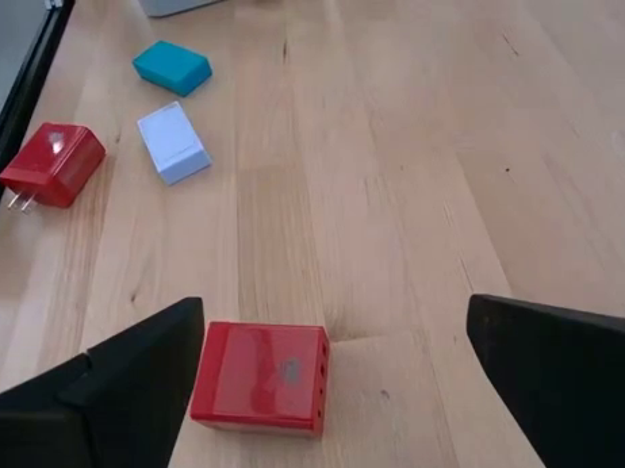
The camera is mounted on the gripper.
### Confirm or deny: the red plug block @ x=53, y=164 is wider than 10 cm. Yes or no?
No

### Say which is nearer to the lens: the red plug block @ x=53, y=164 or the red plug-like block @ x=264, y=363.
red plug-like block

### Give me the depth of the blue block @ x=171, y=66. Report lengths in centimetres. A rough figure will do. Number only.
36

